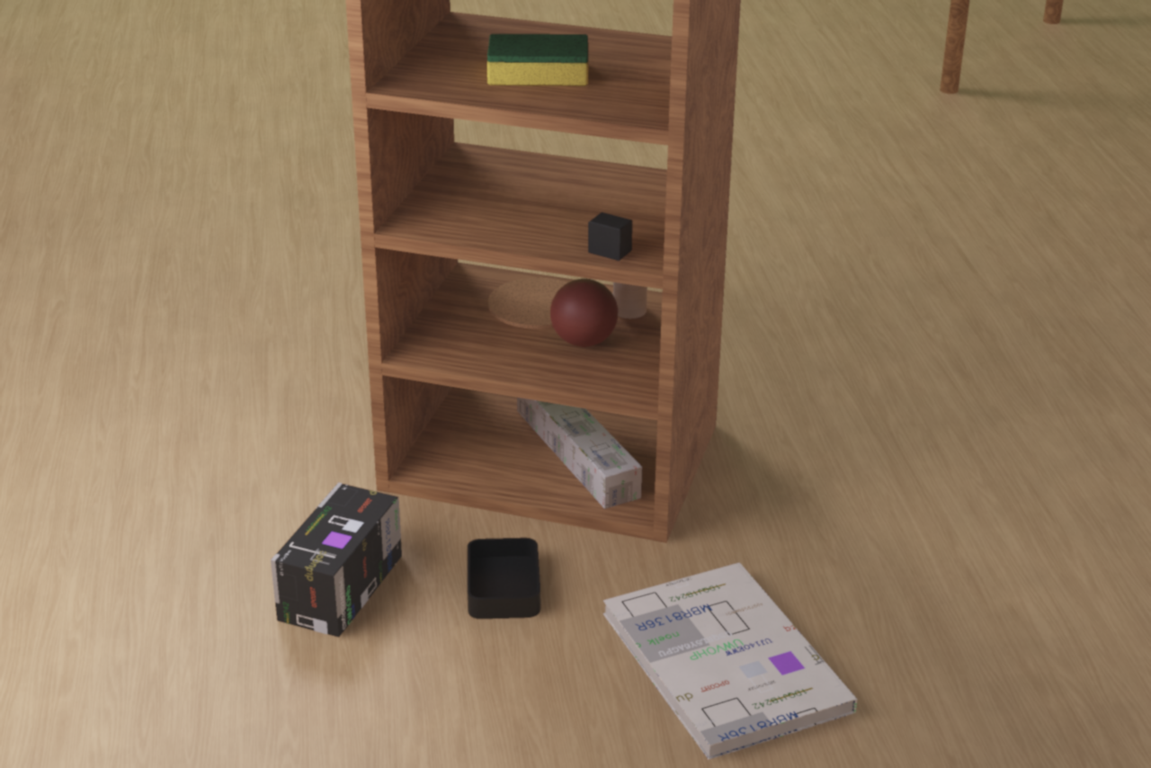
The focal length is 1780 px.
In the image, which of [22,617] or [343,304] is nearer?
[22,617]

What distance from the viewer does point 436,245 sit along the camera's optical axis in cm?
163.2

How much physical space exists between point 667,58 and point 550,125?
175 millimetres

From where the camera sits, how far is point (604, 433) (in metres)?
1.798

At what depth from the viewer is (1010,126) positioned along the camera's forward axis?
259.9 centimetres

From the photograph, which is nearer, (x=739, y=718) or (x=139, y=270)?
(x=739, y=718)

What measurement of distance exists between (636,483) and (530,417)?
0.565ft

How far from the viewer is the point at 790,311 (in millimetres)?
2122

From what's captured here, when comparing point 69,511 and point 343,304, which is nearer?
point 69,511

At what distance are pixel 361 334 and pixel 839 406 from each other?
55.9 cm

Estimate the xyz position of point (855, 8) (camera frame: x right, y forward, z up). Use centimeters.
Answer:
(47.6, 302.1, 63.8)

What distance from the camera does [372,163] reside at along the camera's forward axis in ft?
5.294

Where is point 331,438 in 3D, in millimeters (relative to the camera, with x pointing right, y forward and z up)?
(-258, 1881, -58)

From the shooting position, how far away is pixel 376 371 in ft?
5.657

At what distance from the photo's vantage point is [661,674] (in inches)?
60.65

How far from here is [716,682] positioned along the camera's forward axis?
1532 mm

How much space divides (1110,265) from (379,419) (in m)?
1.003
